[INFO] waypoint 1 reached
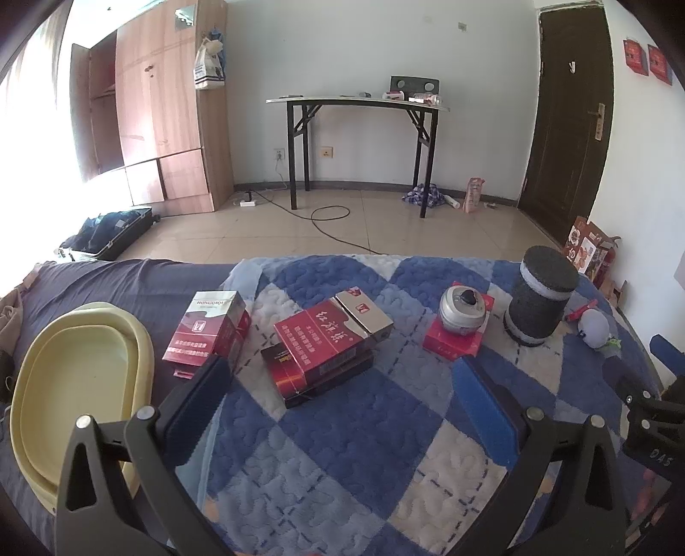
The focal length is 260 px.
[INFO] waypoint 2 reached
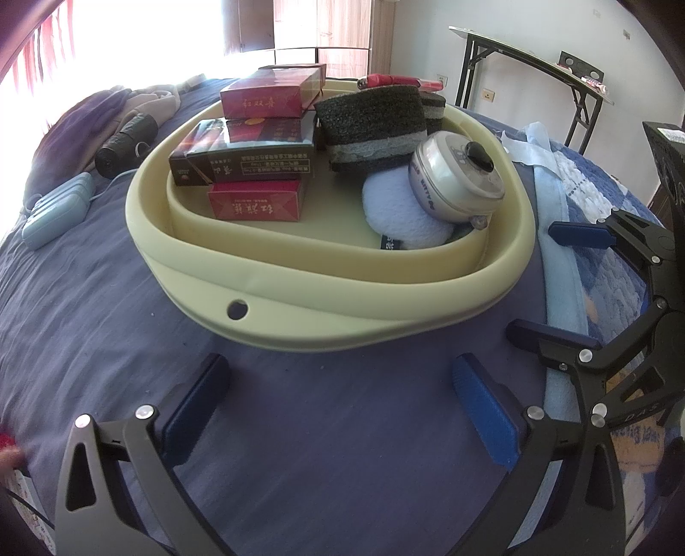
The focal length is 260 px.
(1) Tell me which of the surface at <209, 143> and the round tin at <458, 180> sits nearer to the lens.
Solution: the round tin at <458, 180>
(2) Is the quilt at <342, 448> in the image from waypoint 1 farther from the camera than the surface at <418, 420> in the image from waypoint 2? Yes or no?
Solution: yes
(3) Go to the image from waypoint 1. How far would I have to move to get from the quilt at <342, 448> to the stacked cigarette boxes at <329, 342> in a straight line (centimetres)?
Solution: ~9.5 cm
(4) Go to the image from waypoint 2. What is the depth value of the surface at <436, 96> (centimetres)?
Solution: ~18.2 cm
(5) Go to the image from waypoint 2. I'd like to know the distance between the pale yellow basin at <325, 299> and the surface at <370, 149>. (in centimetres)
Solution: ~9.5 cm
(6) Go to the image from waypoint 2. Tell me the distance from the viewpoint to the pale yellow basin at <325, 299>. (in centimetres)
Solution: ~8.9 cm
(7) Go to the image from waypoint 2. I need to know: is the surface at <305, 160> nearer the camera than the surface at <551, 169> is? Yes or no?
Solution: yes
